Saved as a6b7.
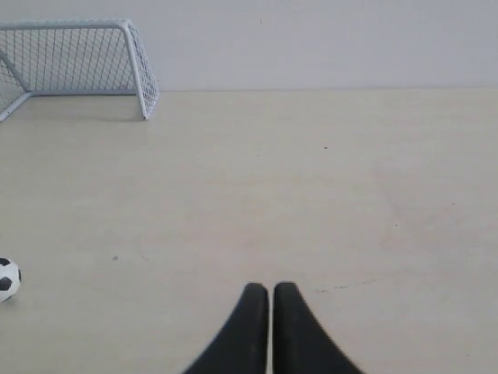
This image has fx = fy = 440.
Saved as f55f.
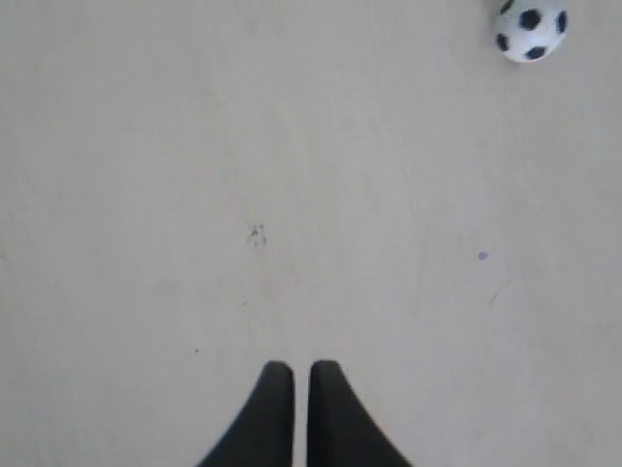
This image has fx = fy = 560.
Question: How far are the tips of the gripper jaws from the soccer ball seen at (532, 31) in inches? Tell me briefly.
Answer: My estimate: 11 in.

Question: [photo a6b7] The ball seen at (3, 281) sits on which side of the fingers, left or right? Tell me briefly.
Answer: Left.

